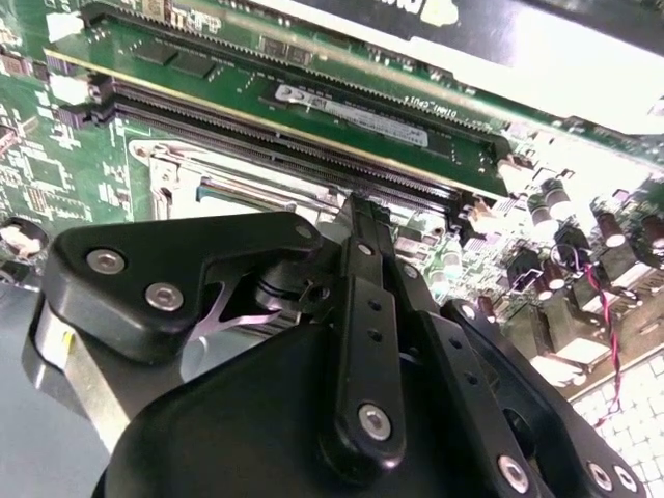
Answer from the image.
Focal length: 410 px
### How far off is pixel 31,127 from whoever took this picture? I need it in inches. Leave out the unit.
6.5

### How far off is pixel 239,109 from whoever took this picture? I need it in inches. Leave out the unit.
4.4

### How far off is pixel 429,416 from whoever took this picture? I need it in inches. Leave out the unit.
3.1

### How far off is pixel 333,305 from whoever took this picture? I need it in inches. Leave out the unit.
3.7

